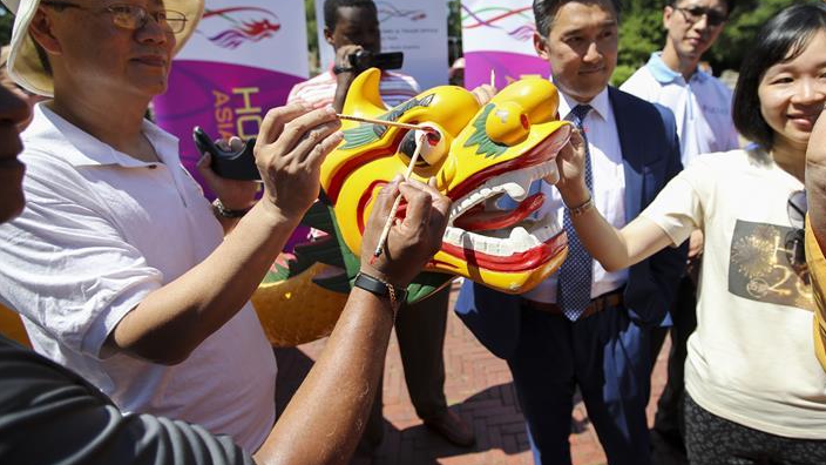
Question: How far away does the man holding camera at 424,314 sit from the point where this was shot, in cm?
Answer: 156.4 centimetres

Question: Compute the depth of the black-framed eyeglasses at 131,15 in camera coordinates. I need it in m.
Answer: 0.789 metres

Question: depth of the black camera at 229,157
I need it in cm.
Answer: 93.1 centimetres

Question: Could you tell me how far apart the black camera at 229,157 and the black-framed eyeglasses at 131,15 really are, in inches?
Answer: 9.7 inches

